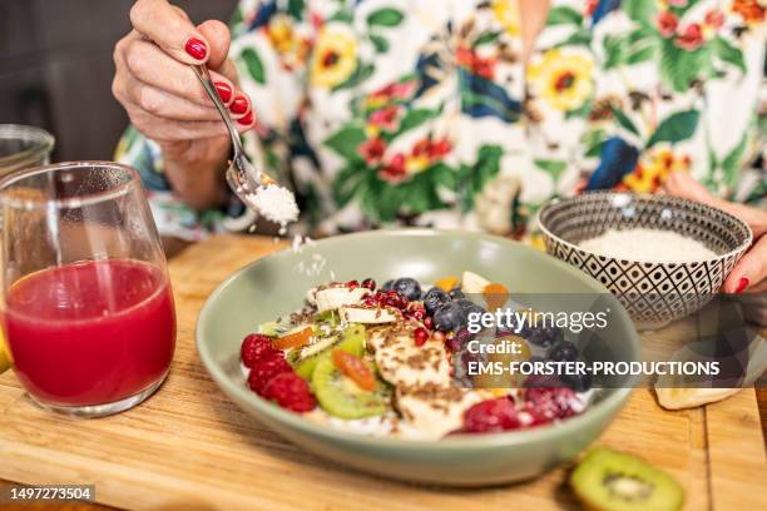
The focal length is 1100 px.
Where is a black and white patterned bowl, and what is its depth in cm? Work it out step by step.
Position in the image: (648, 277)
Endpoints: (538, 219), (731, 269)
Size in pixels = sqrt((731 - 538)^2 + (269 - 219)^2) = 199 px
Actual size ≈ 11.0 cm
Distance = focal length * actual size / size in pixels = 1100 * 11.0 / 199 = 60.8 cm
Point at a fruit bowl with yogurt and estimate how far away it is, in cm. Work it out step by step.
Position in the image: (404, 357)
Endpoints: (201, 320), (626, 398)
Size in pixels = sqrt((626 - 201)^2 + (398 - 320)^2) = 432 px
Actual size ≈ 21.0 cm
Distance = focal length * actual size / size in pixels = 1100 * 21.0 / 432 = 53.5 cm
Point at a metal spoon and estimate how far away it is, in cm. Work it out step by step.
Position in the image: (240, 162)
Endpoints: (201, 65), (262, 213)
Size in pixels = sqrt((262 - 201)^2 + (213 - 65)^2) = 160 px
Actual size ≈ 9.1 cm
Distance = focal length * actual size / size in pixels = 1100 * 9.1 / 160 = 62.6 cm
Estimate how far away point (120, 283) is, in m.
0.525
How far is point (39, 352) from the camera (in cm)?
51.6
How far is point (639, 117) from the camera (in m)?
0.792
